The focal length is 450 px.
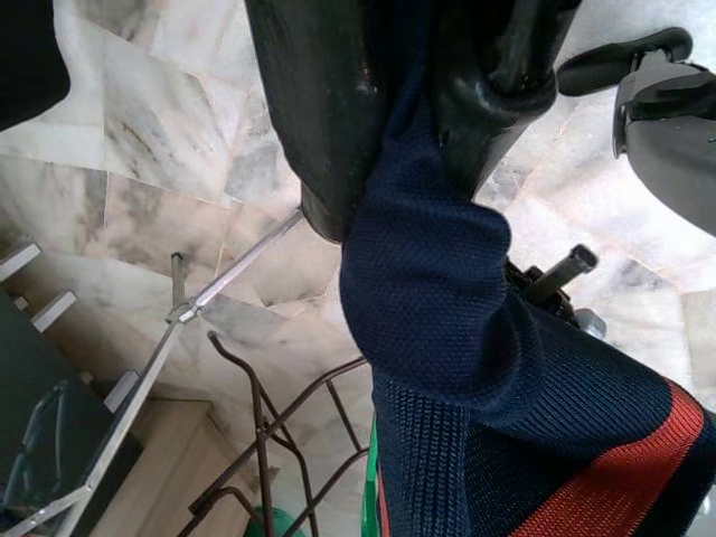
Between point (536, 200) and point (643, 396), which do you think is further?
point (536, 200)

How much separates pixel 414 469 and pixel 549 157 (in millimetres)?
877

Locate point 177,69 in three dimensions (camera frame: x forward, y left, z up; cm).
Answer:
(89.0, 36.5, 41.4)

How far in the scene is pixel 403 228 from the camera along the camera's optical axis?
0.194 feet

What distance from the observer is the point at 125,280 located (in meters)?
1.285

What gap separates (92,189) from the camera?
110.2 cm

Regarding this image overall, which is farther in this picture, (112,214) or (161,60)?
(112,214)

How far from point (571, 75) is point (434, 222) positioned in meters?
0.793

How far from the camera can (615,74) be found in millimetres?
672

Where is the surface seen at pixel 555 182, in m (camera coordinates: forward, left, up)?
(0.866, -0.384, 0.181)

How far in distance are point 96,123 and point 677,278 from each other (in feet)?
4.326

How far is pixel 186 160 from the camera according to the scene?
39.44 inches

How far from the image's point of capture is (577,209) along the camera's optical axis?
2.927ft

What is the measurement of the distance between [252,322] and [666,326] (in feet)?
3.491

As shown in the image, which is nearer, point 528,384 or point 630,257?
point 528,384

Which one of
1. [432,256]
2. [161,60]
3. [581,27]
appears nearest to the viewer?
[432,256]

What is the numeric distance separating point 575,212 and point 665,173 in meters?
0.636

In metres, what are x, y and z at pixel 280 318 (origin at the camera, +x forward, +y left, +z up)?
(1.264, 0.223, -0.121)

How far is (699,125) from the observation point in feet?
0.977

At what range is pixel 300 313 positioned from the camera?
48.84 inches

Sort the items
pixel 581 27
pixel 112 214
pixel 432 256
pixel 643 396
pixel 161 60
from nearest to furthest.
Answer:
pixel 432 256 < pixel 643 396 < pixel 581 27 < pixel 161 60 < pixel 112 214

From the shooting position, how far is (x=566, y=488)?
0.085 meters

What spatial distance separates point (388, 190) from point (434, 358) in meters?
0.024
